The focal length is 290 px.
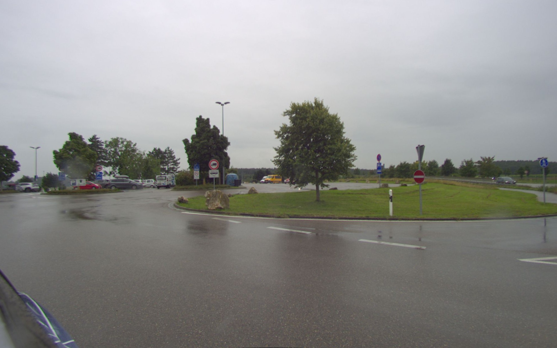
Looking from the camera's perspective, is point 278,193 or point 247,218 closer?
point 247,218

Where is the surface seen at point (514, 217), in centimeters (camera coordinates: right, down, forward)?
(1017, 180, 1223)

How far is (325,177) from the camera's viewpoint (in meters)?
14.6

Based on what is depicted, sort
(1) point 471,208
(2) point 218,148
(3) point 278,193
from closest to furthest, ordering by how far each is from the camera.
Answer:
(1) point 471,208 → (3) point 278,193 → (2) point 218,148

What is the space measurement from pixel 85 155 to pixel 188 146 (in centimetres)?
1105

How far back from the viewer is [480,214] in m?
13.2

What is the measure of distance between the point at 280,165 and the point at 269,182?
60.3m

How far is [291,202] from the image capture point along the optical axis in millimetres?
16951

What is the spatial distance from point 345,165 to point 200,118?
2225 cm

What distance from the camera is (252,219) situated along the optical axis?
11072 millimetres

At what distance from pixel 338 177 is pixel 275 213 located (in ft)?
14.0

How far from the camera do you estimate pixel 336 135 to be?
15.5m

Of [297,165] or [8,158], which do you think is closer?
[297,165]

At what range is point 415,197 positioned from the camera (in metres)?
19.8

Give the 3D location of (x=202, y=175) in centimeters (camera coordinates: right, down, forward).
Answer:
(-789, 32, 3204)

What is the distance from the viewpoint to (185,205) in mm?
15048

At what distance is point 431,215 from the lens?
12.5 m

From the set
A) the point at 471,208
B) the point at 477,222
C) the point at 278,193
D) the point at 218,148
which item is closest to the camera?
the point at 477,222

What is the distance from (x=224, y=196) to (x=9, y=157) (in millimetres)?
47739

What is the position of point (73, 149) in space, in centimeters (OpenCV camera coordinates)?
(-2145, -243, 3088)

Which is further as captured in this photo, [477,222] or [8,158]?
[8,158]

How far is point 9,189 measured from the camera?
4443cm

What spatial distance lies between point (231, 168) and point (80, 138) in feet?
61.3
